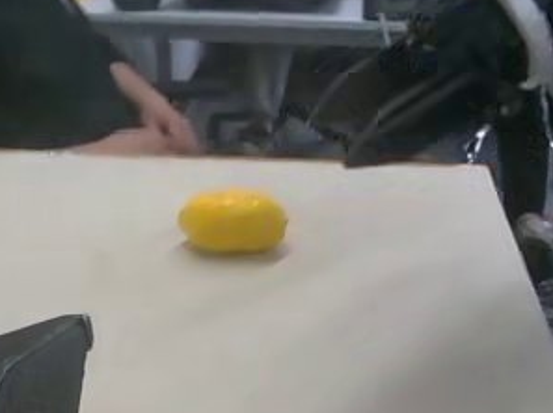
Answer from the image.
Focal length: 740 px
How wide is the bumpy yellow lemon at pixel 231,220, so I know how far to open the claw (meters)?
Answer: 0.047 meters
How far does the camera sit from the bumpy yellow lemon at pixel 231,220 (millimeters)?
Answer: 531 millimeters
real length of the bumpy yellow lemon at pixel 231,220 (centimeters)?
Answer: 8.0 centimeters
